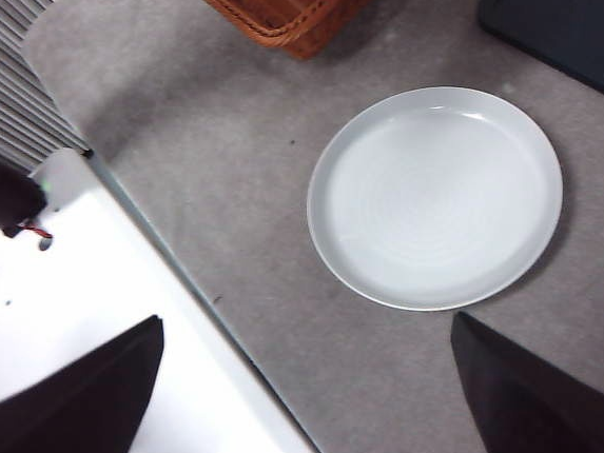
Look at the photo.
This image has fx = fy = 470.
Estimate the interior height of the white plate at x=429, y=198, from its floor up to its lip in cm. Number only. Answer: 1.3
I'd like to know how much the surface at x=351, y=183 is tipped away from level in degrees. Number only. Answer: 4
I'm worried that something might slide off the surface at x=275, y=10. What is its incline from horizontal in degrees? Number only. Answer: 1
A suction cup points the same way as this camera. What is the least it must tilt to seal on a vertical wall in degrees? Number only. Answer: 59
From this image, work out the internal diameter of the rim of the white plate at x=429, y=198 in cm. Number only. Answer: 17.6
